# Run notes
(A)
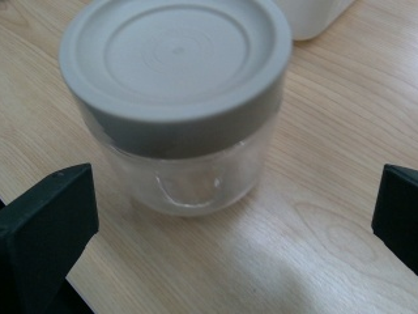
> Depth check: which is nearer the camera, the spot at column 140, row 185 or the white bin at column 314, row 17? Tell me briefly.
It's the spot at column 140, row 185.
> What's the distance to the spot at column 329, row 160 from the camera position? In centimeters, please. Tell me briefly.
The depth is 17 centimeters.
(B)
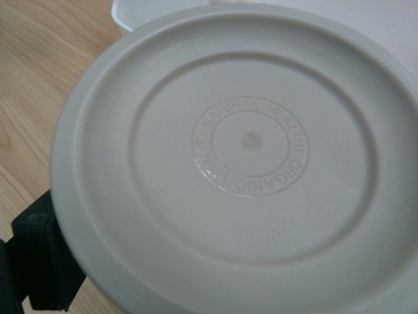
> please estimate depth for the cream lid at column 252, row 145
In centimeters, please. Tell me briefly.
About 8 centimeters from the camera.
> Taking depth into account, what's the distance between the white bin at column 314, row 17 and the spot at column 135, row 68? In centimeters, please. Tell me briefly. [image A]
It's about 16 centimeters.
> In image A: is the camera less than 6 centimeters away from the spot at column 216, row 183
nope
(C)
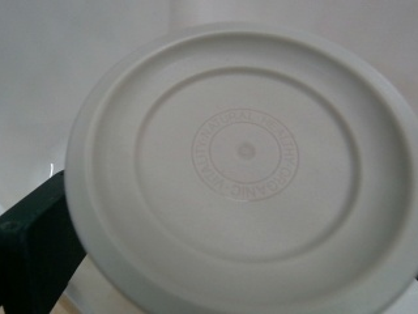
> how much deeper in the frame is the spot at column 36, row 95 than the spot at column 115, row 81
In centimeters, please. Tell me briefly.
Looks like 6 centimeters.
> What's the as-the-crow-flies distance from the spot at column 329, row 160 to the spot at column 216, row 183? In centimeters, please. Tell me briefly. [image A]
Best guess: 7 centimeters.
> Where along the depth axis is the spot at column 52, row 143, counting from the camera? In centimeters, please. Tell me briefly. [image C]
Somewhere near 15 centimeters.
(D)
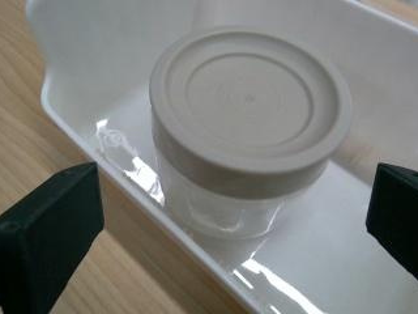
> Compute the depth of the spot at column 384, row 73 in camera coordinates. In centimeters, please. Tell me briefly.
Looks like 16 centimeters.
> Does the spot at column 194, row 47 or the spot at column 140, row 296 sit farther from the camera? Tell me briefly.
The spot at column 140, row 296 is the more distant one.
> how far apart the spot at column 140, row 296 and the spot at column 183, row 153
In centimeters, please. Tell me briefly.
About 10 centimeters, straight-line.
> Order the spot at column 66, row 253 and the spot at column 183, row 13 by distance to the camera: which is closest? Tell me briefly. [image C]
The spot at column 66, row 253, it seems.
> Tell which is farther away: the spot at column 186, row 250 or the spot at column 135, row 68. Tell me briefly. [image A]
My answer is the spot at column 186, row 250.
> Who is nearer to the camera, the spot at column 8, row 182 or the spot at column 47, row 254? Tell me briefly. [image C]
The spot at column 47, row 254 is nearer the lens.
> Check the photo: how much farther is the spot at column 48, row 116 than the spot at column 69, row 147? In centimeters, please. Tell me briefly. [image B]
About 16 centimeters.
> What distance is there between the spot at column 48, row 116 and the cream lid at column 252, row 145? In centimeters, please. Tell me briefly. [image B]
About 21 centimeters, straight-line.
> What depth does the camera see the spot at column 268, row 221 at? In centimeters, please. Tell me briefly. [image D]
Around 17 centimeters.
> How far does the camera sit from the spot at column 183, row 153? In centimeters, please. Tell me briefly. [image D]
That's 10 centimeters.
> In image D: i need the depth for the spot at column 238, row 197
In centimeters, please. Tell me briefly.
Close to 10 centimeters.
